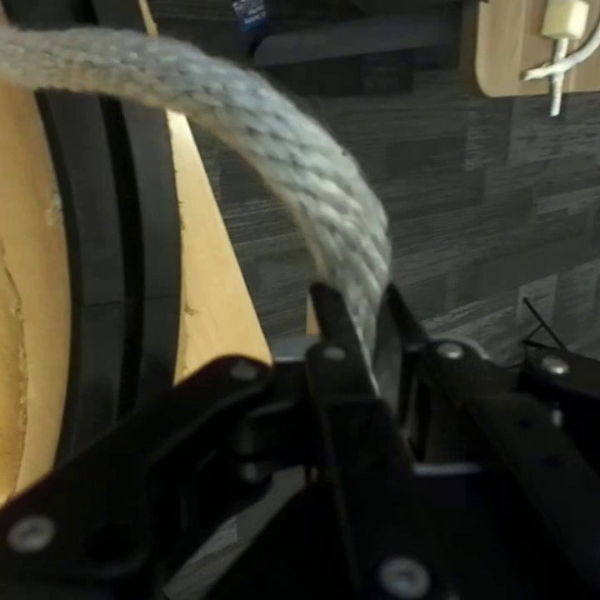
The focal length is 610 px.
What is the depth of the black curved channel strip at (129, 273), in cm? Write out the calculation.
Real size ≈ 6.5 cm
Endpoints: (70, 276), (180, 271)
Apparent size = √((180 − 70)² + (276 − 271)²) = 110 px
Distance = focal length × real size / apparent size = 610 × 6.5 / 110 = 36.0 cm
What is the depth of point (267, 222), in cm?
158.5
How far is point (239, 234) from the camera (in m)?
1.54
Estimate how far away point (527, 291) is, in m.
2.40
